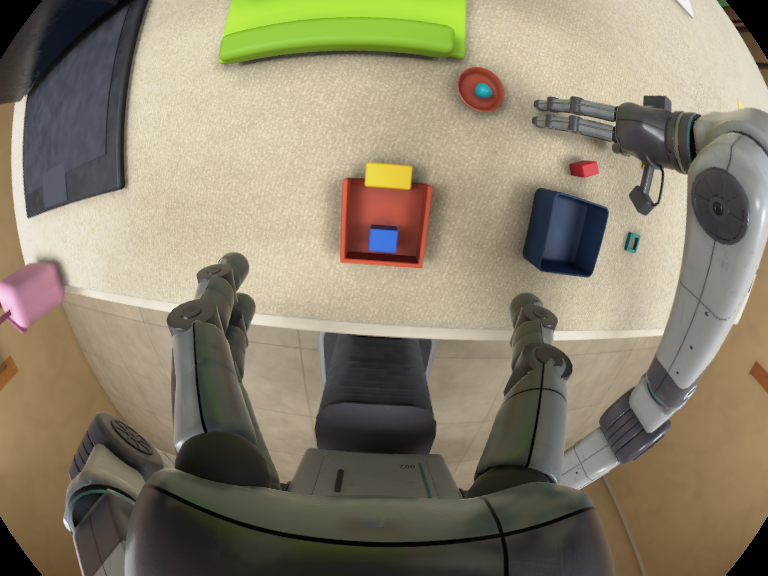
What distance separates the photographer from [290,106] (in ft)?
0.872

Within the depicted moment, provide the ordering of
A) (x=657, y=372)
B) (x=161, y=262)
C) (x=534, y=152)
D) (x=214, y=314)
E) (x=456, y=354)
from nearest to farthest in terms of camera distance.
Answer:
(x=214, y=314) < (x=657, y=372) < (x=534, y=152) < (x=161, y=262) < (x=456, y=354)

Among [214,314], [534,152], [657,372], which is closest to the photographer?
[214,314]

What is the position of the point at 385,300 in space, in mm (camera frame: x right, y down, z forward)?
(2, 18, 381)

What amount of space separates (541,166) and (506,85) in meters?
0.118

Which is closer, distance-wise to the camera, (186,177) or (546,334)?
(546,334)

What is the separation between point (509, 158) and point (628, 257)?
31.1cm

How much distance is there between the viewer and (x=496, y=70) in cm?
24.1

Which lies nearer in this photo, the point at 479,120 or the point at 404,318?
the point at 479,120

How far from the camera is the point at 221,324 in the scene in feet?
0.248

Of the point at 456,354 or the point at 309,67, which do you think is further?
the point at 456,354

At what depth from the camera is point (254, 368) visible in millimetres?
1433

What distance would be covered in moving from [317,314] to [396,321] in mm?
118

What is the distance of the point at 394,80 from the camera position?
254mm

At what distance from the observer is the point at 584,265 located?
322 millimetres

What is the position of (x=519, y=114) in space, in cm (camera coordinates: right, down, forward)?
(17.5, -22.3, 26.6)

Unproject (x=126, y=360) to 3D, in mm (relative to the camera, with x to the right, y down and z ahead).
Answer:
(-2217, 624, 1501)

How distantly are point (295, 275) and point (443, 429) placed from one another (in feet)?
5.718

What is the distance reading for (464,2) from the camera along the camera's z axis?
189 mm

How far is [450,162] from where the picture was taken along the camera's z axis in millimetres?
299

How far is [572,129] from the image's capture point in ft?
0.655

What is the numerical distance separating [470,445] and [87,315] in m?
3.479

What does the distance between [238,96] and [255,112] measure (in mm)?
39
